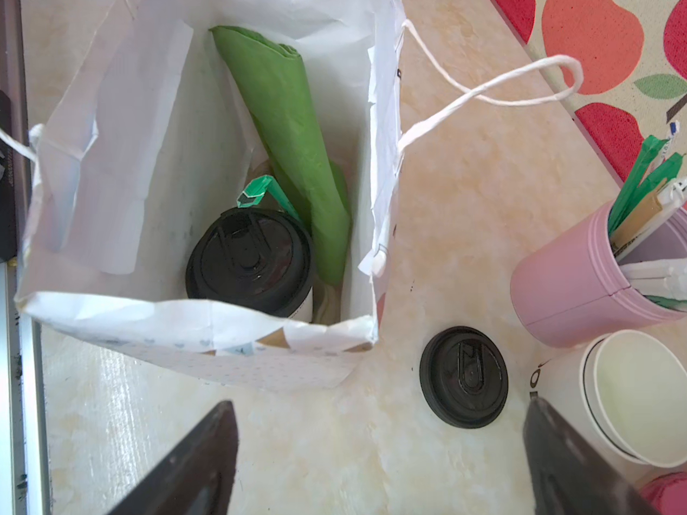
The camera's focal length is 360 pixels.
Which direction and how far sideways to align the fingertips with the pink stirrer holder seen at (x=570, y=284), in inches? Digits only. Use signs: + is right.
7.0

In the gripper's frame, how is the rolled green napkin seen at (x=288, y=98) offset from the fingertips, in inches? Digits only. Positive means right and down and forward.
-2.2, -1.7, 6.9

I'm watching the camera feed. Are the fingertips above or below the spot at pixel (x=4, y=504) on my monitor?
Above

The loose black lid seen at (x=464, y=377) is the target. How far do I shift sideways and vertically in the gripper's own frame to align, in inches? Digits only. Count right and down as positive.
3.4, 8.2

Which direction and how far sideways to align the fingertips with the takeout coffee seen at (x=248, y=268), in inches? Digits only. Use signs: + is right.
-3.3

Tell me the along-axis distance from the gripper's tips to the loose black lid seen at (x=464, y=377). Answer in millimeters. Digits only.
187

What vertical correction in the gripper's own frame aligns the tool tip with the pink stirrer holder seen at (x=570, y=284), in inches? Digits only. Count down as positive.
4.7

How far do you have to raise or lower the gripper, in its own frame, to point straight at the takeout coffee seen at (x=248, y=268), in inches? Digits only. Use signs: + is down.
2.1

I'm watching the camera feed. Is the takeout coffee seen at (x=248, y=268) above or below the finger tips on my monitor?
Above

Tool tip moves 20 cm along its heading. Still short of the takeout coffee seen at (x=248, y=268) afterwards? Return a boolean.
False

